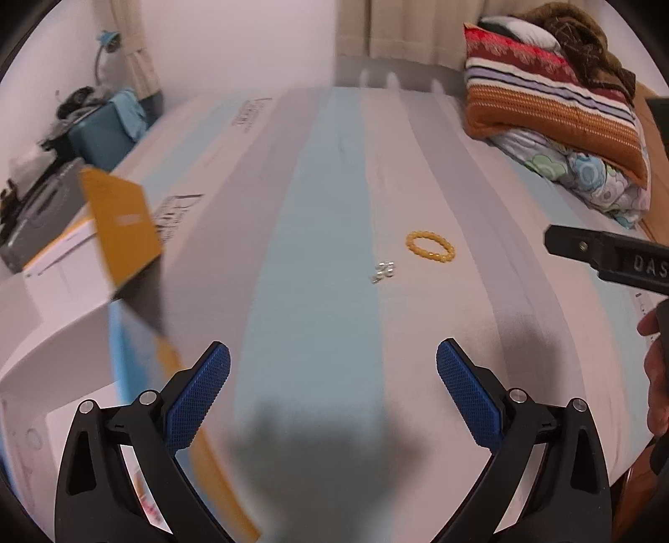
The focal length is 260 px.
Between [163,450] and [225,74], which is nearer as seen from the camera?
[163,450]

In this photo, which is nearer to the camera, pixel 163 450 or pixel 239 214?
pixel 163 450

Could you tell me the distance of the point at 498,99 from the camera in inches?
18.96

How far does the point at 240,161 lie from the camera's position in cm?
53.6

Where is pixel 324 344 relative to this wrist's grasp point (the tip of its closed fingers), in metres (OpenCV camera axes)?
(-0.008, 0.038, 0.132)

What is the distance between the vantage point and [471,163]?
1.756 ft

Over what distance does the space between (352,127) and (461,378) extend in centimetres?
70.0

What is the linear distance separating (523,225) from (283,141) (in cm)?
58.2

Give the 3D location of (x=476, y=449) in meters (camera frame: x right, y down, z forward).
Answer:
(0.145, 0.177, 0.185)

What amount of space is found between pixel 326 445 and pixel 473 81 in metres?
0.903

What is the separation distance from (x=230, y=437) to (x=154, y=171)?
0.681 m

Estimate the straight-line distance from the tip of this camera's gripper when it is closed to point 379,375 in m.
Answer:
0.137

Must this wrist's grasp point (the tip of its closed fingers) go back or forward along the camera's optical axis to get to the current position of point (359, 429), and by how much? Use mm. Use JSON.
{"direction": "forward", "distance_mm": 78}

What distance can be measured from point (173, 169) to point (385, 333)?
643 mm

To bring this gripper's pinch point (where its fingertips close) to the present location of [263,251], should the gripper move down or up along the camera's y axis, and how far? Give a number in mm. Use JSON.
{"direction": "up", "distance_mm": 67}

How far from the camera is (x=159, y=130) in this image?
687mm

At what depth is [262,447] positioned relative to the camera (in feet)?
0.644

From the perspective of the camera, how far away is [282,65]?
2.519 ft

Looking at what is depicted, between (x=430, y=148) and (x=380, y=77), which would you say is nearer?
(x=430, y=148)

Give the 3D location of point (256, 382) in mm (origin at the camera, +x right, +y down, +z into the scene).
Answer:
(-77, 108, 236)

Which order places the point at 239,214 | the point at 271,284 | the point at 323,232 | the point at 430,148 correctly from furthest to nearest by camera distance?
the point at 430,148, the point at 239,214, the point at 323,232, the point at 271,284

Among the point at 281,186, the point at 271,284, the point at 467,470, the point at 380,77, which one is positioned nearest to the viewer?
the point at 467,470

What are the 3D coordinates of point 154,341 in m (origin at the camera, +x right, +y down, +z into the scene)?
(-0.175, 0.065, 0.202)

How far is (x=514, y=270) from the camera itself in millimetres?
322

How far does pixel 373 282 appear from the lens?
0.314m

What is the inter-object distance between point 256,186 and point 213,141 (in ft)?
1.100

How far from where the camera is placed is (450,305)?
0.289 meters
